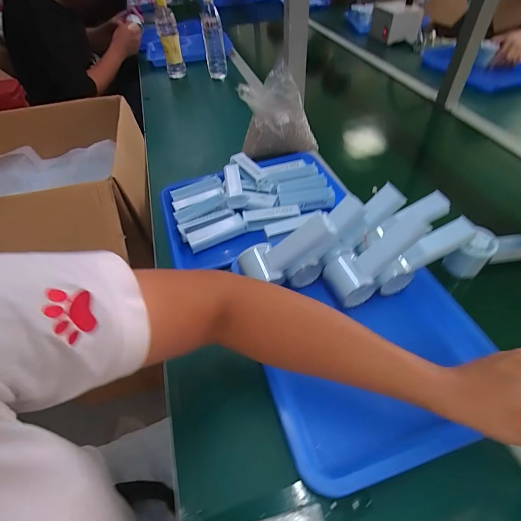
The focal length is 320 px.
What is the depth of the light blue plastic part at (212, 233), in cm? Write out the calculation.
Opposite edges: (189, 244), (244, 221)
True span ≈ 10.6 cm
Apparent span = √((244 − 189)² + (244 − 221)²) = 60 px
Depth = focal length × true span / apparent span = 320 × 10.6 / 60 = 56.5 cm
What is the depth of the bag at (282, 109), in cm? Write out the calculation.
Opposite edges: (279, 59), (311, 152)
True span ≈ 22.0 cm
Apparent span = √((311 − 279)² + (152 − 59)²) = 98 px
Depth = focal length × true span / apparent span = 320 × 22.0 / 98 = 71.8 cm
